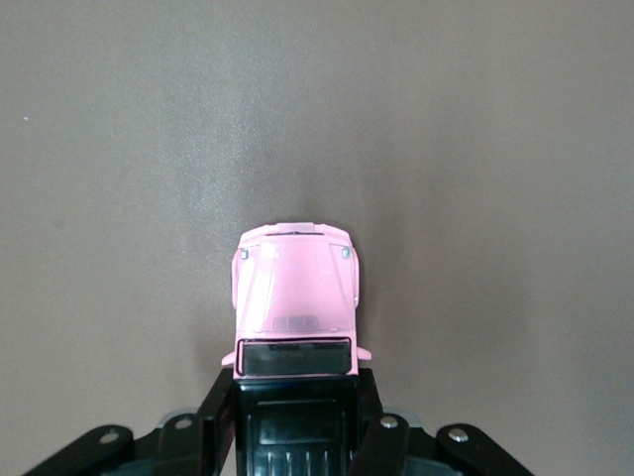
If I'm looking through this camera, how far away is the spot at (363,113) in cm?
Roughly 17.0 centimeters from the viewpoint.
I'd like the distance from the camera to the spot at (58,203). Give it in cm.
I'd estimate 16.9 centimeters.
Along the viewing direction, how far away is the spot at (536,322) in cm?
Close to 18.1 centimeters.
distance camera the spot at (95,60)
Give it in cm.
Close to 16.4 centimeters.
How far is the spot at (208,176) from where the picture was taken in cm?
Estimated at 17.0 centimeters.
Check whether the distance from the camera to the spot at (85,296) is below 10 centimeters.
nope
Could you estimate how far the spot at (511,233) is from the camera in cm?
It's roughly 17.7 centimeters from the lens.
